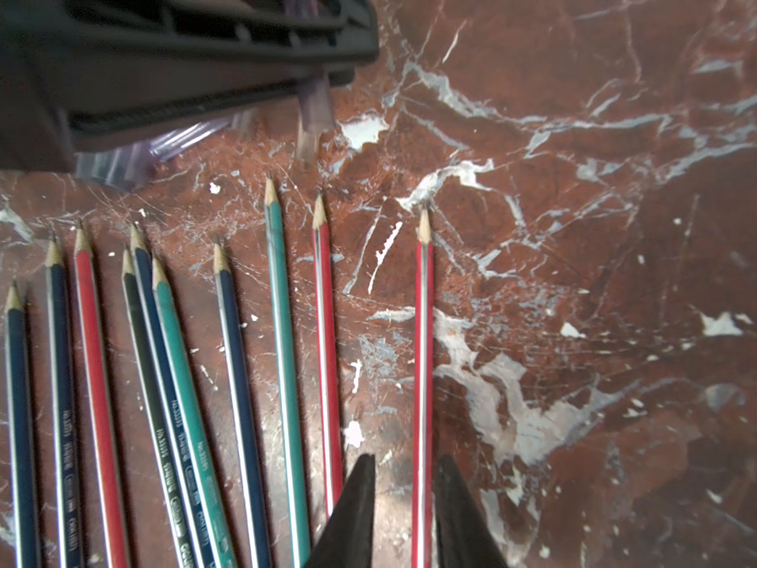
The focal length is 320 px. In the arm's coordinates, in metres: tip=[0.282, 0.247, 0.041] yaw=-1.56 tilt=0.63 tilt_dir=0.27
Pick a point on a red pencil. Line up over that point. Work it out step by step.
Red pencil: at (423, 344)
Spot straight below the gripper: (420, 436)
Offset right in the picture ≈ 0.001 m
Offset up in the picture ≈ 0.033 m
Picture right, in the arm's axes = (cos(yaw), sin(yaw)) = (cos(-1.56), sin(-1.56)) = (0.011, -1.000)
Picture up, in the arm's axes = (-sin(yaw), cos(yaw)) = (1.000, 0.011)
Move = offset right * picture right + offset up * picture up = 0.001 * (0.011, -1.000) + 0.033 * (1.000, 0.011) = (0.033, -0.001) m
New position = tip + move = (0.282, 0.247) + (0.033, -0.001) = (0.315, 0.246) m
Distance to move = sqrt(0.033^2 + (-0.001)^2) = 0.033 m
Lined up before moving (within 0.02 m)? 0.033 >= 0.02, so no
